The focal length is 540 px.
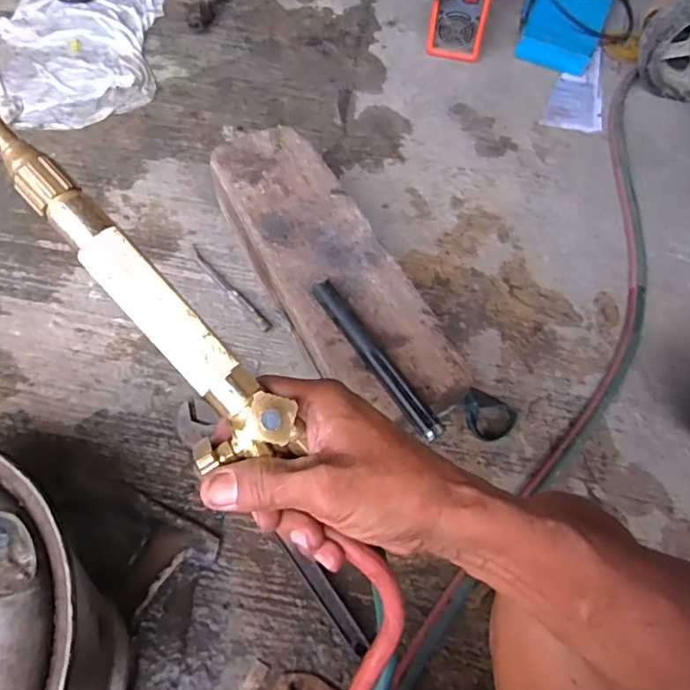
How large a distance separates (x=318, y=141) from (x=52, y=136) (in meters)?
0.514

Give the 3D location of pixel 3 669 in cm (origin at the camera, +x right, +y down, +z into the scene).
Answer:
(-29.0, 27.2, 49.1)

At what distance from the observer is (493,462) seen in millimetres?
778

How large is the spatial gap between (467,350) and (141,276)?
0.637 meters

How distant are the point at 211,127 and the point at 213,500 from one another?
931 mm

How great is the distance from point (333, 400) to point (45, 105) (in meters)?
1.090

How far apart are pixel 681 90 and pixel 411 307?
34.36 inches

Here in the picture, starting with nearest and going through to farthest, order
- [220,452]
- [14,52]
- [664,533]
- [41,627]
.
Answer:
[220,452]
[41,627]
[664,533]
[14,52]

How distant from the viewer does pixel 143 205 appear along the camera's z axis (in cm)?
95.3

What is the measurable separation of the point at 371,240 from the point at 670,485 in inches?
21.20

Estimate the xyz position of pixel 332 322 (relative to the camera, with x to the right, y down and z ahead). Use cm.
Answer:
(-1.5, -2.9, 67.1)

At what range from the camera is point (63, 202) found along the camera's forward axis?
28.5 centimetres

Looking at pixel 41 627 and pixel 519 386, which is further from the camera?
pixel 519 386

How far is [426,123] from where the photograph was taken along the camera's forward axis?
1047mm

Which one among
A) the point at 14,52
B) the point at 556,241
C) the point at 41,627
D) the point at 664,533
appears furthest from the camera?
the point at 14,52

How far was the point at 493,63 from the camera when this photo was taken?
3.609 ft

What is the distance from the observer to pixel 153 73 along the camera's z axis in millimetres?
1077

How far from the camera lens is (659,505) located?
77.4 cm

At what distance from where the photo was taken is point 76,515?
2.419 ft

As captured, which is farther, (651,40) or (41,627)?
(651,40)

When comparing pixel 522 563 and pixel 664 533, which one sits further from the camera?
pixel 664 533

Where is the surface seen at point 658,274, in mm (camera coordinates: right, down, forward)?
(529, -122, 912)

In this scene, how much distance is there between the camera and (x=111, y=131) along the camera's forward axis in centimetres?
102.4
